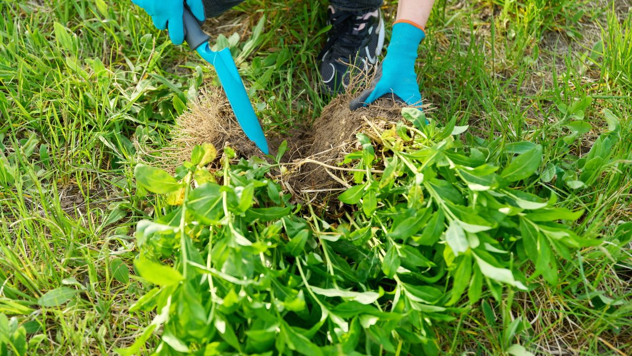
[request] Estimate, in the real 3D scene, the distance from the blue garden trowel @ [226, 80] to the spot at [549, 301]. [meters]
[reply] 0.64
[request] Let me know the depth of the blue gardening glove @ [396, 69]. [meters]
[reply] 1.22
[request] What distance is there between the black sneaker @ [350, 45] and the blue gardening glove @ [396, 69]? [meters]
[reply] 0.23
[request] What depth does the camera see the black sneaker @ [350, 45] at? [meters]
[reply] 1.43
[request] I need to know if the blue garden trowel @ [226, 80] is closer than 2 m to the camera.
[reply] Yes
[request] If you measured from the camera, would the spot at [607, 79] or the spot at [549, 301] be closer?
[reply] spot at [549, 301]
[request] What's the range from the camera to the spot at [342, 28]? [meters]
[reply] 1.44
